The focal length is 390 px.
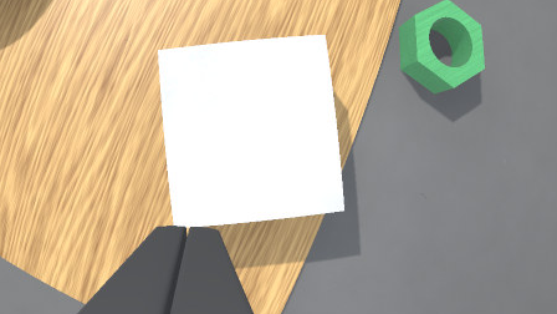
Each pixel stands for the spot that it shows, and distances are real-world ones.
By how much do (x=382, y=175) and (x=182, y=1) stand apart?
0.129 metres

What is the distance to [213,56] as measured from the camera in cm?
13.8

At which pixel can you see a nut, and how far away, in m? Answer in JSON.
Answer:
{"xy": [455, 35], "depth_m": 0.178}

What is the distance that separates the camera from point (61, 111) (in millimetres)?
167

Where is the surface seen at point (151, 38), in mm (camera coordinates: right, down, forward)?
(-60, -57, 171)

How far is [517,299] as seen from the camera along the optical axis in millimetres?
195

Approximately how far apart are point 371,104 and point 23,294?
0.209m

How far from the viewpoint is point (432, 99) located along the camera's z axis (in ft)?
0.612

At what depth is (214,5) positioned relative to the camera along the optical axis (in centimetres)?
17.3

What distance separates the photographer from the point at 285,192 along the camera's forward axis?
0.141 m

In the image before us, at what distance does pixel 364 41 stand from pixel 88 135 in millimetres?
142

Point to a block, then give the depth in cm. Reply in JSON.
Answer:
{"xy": [250, 131], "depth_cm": 14.0}

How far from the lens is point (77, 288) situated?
16.9 cm

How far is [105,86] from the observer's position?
0.169 meters

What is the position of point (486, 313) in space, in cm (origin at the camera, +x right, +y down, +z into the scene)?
(12.3, 9.2, 19.3)
